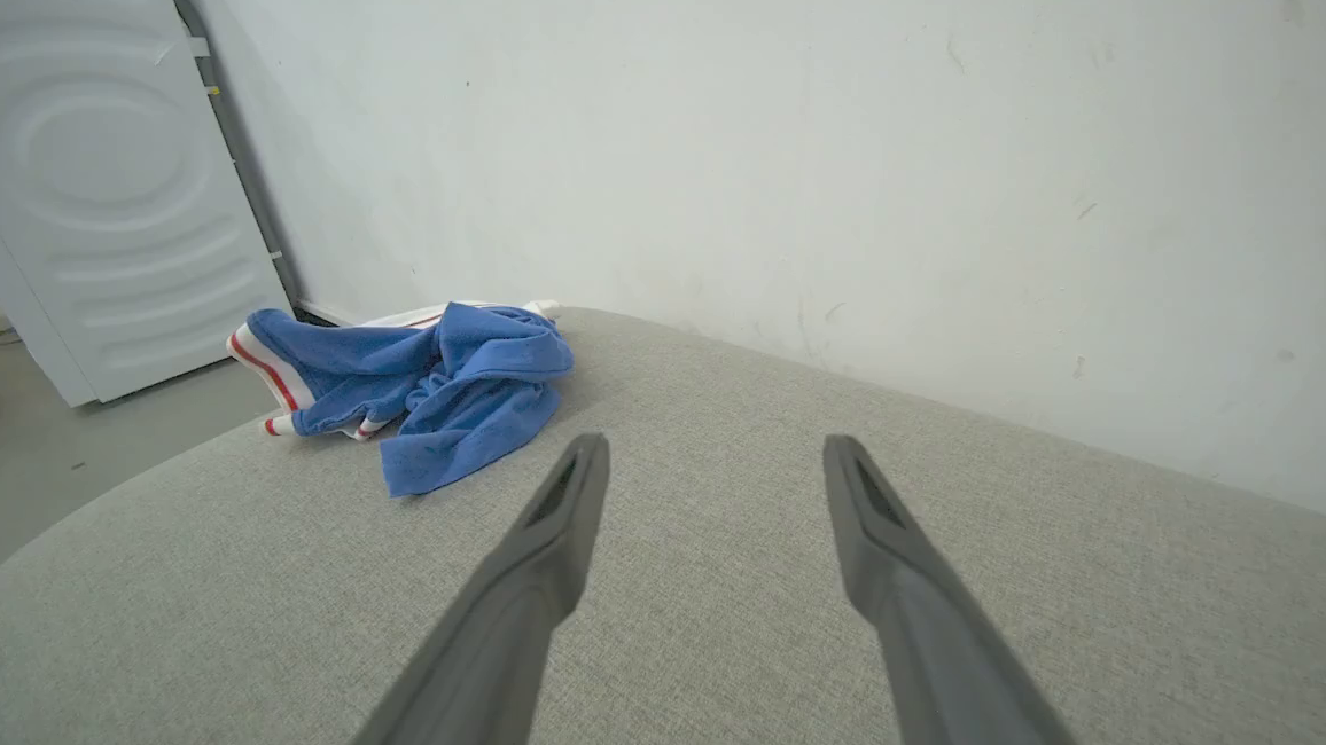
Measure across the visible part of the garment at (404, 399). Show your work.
Actual size ≈ 18.0 cm
Edge pixels: (280, 404), (557, 394)
Size in the image = √((557 − 280)² + (404 − 394)²) = 277 px
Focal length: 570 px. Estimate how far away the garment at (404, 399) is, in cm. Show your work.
Distance from the camera = focal length × actual size ÷ size in the image = 570 × 18.0 ÷ 277 = 37.0 cm
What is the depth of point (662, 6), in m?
0.555
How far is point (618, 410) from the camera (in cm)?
38.6
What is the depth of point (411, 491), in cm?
30.7
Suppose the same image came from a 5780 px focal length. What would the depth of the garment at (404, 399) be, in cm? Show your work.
Distance from the camera = focal length × actual size ÷ size in the image = 5780 × 18.0 ÷ 277 = 375.6 cm
